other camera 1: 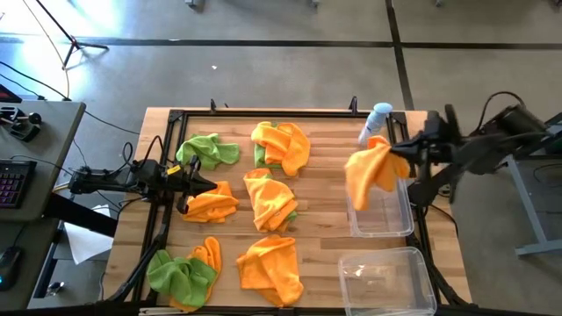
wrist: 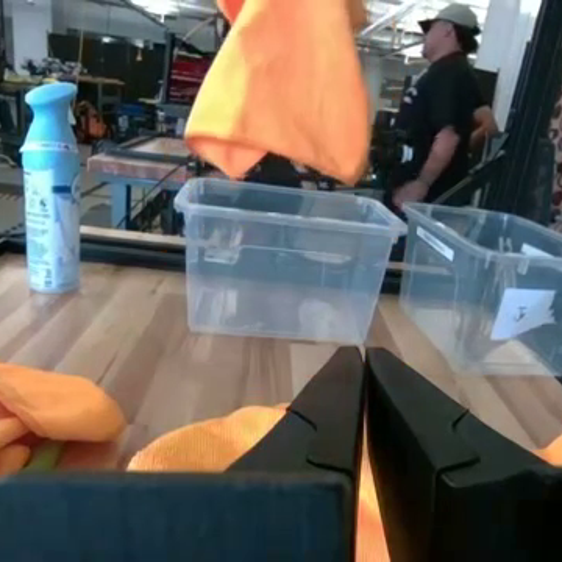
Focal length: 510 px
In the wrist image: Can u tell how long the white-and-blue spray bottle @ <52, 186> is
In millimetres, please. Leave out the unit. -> 241
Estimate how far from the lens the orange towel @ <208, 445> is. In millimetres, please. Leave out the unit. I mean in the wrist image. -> 321
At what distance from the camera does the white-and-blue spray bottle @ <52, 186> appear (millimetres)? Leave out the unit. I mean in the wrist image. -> 577
